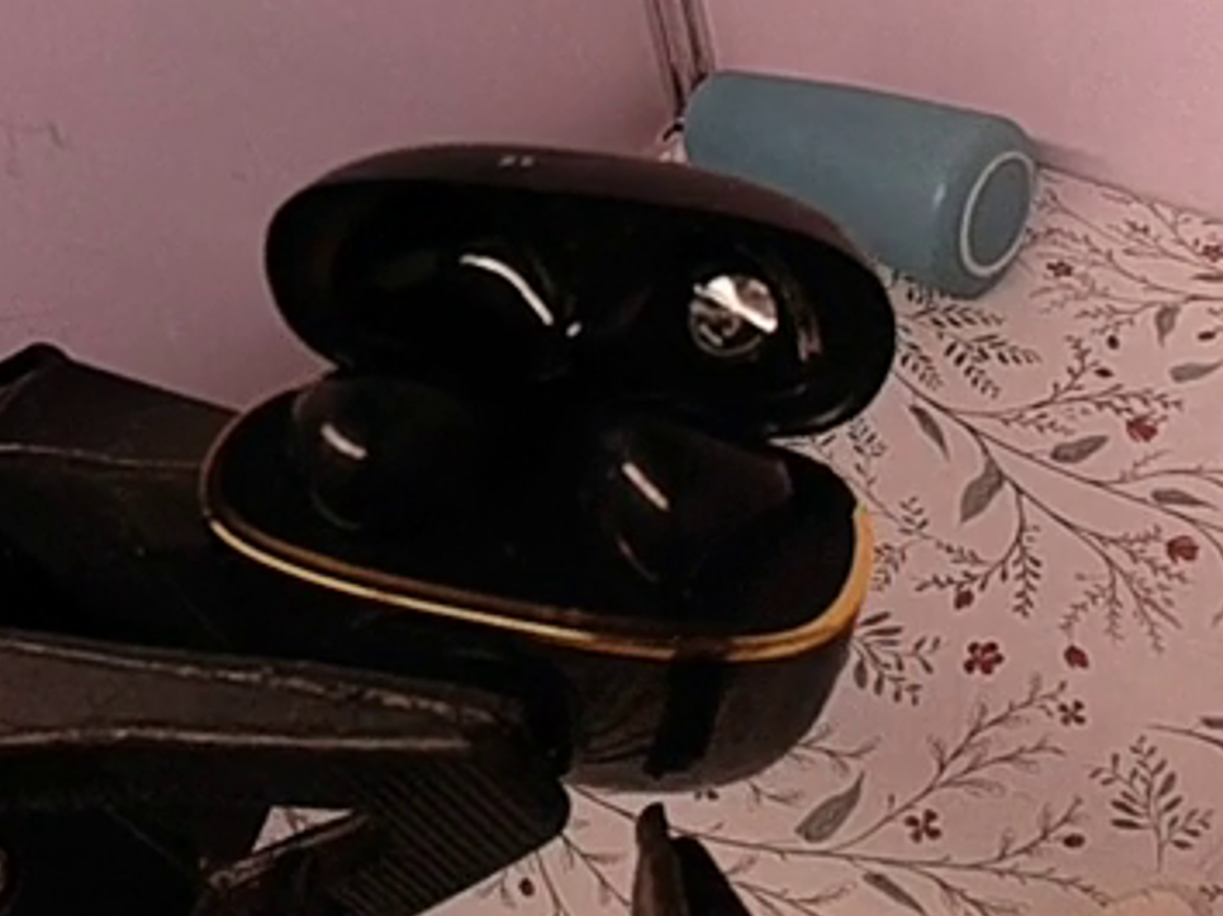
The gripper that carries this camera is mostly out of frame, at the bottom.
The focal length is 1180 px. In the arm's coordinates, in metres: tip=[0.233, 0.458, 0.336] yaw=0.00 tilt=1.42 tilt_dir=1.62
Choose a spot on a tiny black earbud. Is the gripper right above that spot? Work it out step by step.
Tiny black earbud: pixel (392, 451)
Spot straight below the gripper: (486, 891)
Gap right in the picture ≈ 0.004 m
Gap up in the picture ≈ 0.017 m
Picture right, in the arm's axes = (cos(yaw), sin(yaw)) = (cos(0.00), sin(0.00)) = (1.000, 0.000)
Picture up, in the arm's axes = (-sin(yaw), cos(yaw)) = (0.000, 1.000)
Move = gap right * picture right + gap up * picture up = 0.004 * (1.000, 0.000) + 0.017 * (0.000, 1.000) = (0.004, 0.017) m
New position = tip + move = (0.233, 0.458) + (0.004, 0.017) = (0.237, 0.475) m
Length of the move = sqrt(0.004^2 + 0.017^2) = 0.017 m
Lined up (within 0.02 m)? 0.017 < 0.02, so yes
